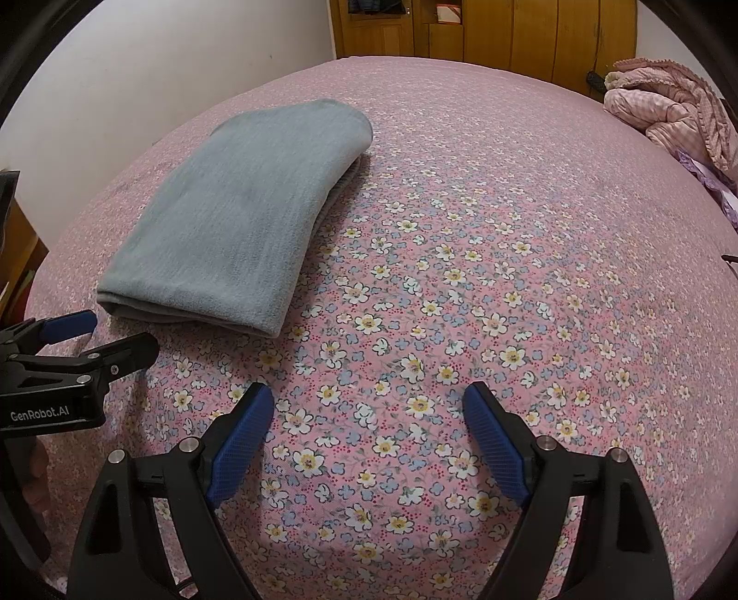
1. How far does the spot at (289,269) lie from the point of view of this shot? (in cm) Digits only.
12.2
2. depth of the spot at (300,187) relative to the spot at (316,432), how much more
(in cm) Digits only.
3.2
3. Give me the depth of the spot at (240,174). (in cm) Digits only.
16.3
